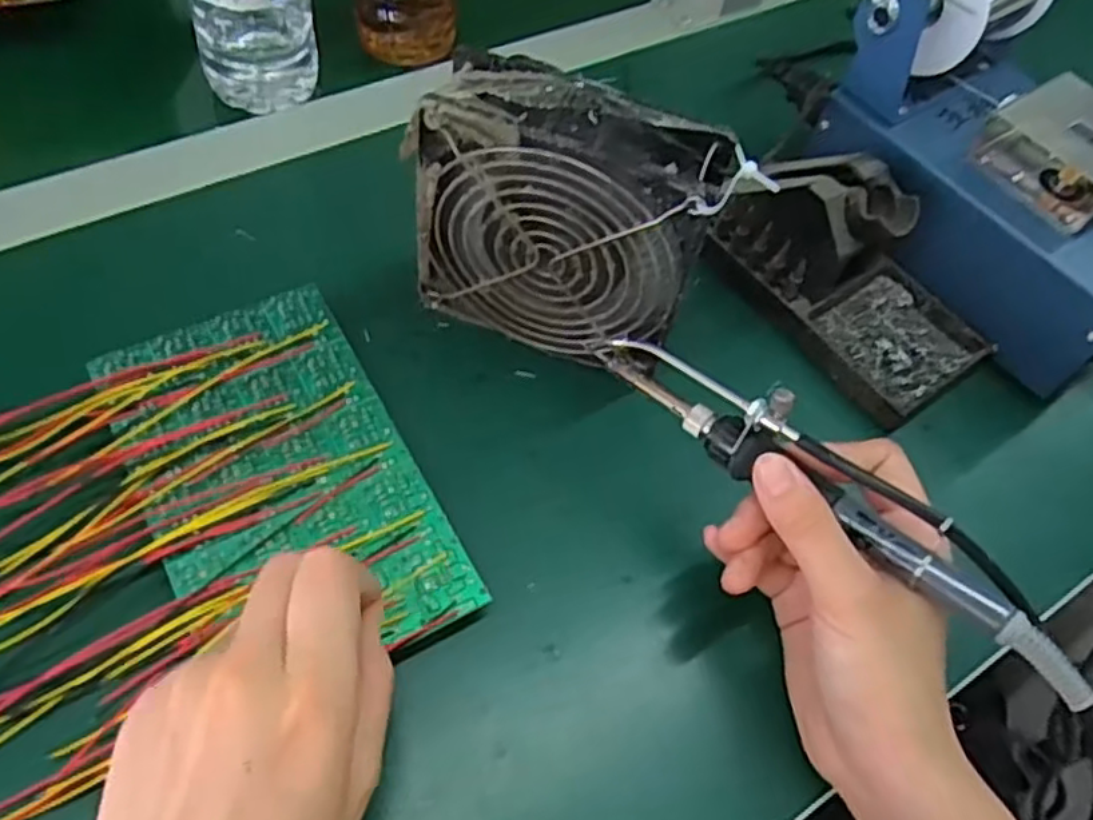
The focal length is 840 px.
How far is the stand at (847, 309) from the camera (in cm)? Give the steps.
Endpoints: (764, 166), (970, 371)
True size ≈ 14.3 cm
Size in the image = √((970 - 764)² + (371 - 166)²) = 291 px
Depth = focal length × true size / size in the image = 840 × 14.3 / 291 = 41.3 cm
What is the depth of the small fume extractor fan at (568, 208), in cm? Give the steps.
Endpoints: (452, 66), (780, 189)
True size ≈ 15.2 cm
Size in the image = √((780 - 452)² + (189 - 66)²) = 350 px
Depth = focal length × true size / size in the image = 840 × 15.2 / 350 = 36.5 cm
